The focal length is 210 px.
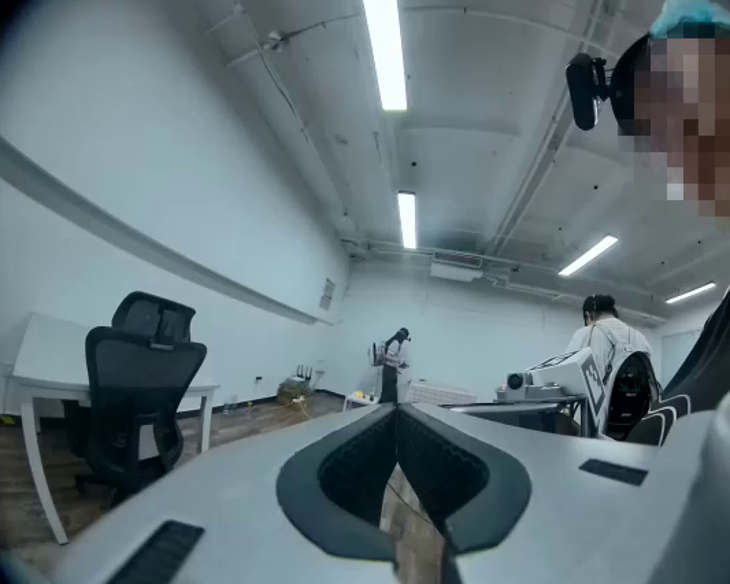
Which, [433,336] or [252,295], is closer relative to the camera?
[252,295]

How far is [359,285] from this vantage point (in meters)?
3.932

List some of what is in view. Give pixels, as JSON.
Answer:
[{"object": "chair", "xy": [140, 391]}]

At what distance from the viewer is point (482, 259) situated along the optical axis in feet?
9.641

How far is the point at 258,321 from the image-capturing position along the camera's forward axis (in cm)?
226.4

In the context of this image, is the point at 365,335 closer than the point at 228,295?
No

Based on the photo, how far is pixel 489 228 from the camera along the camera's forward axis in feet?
8.651

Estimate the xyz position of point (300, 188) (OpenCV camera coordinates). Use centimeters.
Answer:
(-81.6, -128.6, 242.7)

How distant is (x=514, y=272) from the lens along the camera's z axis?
2.903 metres

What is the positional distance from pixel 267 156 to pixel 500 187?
258.0 centimetres

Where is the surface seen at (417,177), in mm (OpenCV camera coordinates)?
(596, -1385, 2267)

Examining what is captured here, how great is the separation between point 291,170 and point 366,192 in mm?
982

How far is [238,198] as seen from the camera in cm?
171.3

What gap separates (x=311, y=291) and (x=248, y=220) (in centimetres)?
138.1

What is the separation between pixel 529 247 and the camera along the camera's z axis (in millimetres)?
2728

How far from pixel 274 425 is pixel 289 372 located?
0.935 metres

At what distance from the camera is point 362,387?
3344 mm

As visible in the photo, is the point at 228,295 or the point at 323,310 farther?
the point at 323,310
